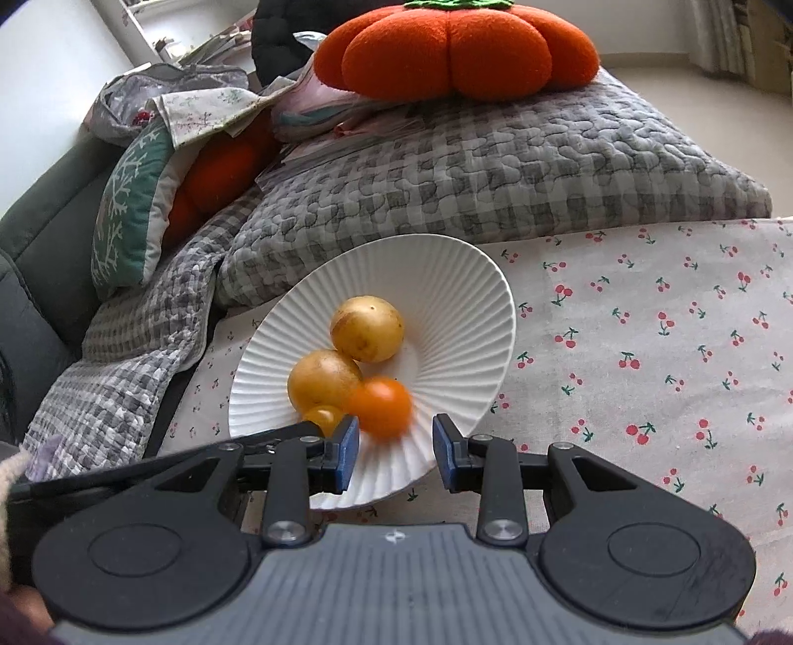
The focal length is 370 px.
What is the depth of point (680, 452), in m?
0.143
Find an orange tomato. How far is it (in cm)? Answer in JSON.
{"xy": [381, 404], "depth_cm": 19.7}
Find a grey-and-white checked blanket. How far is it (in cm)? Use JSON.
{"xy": [593, 158], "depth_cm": 23.7}
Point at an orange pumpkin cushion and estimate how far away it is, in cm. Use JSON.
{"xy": [485, 50], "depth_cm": 26.8}
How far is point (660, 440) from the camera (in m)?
0.153
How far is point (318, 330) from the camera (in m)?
0.292
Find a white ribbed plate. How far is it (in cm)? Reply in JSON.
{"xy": [452, 298], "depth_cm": 24.2}
